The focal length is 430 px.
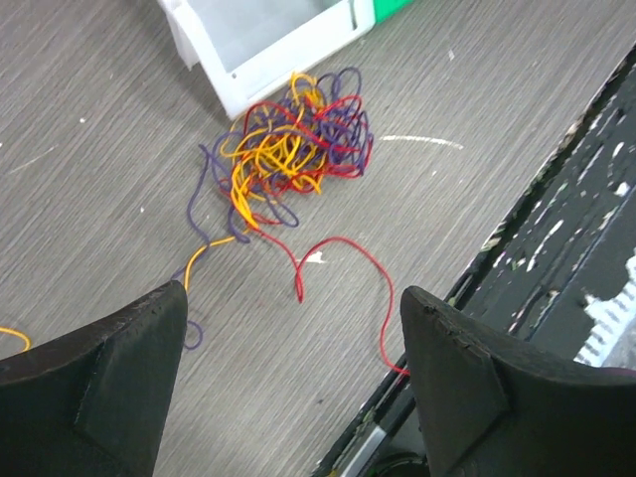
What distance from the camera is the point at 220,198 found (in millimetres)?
305

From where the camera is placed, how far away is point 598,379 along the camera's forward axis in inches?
2.64

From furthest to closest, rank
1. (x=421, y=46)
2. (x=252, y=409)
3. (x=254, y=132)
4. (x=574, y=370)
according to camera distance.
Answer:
(x=421, y=46), (x=252, y=409), (x=254, y=132), (x=574, y=370)

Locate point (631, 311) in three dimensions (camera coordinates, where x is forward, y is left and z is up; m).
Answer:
(0.364, -0.260, -0.061)

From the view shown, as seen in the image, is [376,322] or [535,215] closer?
[376,322]

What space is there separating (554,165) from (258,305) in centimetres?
26.3

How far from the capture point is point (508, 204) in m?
0.348

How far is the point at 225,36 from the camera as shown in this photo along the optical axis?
0.305m

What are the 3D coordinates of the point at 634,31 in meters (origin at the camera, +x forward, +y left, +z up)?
(0.370, -0.265, 0.174)

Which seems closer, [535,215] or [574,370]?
[574,370]

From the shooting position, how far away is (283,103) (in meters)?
0.285

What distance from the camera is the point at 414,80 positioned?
1.094 ft

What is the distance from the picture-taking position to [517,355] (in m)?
0.086

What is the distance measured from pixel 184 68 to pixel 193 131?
46 millimetres

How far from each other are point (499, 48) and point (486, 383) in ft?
1.110

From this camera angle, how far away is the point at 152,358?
0.113 metres

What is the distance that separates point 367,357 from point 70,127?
268 mm

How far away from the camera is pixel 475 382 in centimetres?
8.8

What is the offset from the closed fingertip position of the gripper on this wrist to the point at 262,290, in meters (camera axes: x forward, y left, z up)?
(0.162, 0.031, -0.019)

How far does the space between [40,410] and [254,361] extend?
0.832 ft

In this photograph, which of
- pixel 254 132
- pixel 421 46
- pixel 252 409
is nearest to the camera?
pixel 254 132

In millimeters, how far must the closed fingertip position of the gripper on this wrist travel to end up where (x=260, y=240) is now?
166

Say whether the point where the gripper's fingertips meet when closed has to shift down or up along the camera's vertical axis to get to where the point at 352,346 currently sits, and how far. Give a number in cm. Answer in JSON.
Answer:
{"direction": "down", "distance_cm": 6.2}

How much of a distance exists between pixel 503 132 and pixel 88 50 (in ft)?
1.032

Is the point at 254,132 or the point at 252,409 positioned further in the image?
the point at 252,409

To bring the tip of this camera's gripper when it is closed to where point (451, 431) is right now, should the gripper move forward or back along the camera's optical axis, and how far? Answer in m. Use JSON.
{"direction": "back", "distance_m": 0.048}

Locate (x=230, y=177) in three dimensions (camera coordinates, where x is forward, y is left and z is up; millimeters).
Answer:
(306, 63, 44)
